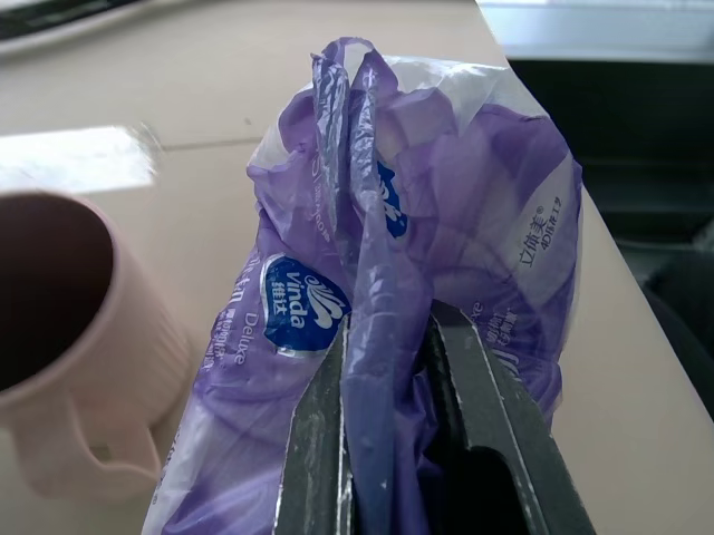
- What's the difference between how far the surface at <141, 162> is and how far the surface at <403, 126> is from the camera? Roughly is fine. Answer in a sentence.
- The depth of the surface at <141, 162> exceeds that of the surface at <403, 126> by 202 millimeters.
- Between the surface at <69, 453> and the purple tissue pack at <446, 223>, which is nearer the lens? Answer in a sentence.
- Of the two, the purple tissue pack at <446, 223> and the surface at <69, 453>, the one nearest the camera is the purple tissue pack at <446, 223>.
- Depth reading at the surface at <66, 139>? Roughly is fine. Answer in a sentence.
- The camera is separated from the surface at <66, 139> by 319 millimeters.
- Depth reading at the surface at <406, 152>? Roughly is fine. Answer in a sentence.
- The photo places the surface at <406, 152> at a depth of 108 millimeters.
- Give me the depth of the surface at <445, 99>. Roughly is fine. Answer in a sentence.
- Judging by eye, the surface at <445, 99> is 113 millimeters from the camera.
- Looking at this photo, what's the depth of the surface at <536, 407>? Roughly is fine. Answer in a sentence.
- From the viewpoint of this photo, the surface at <536, 407> is 64 millimeters away.
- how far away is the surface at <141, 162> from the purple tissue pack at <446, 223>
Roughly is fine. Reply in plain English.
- Straight-line distance, the purple tissue pack at <446, 223> to the surface at <141, 162>: 269 millimeters.
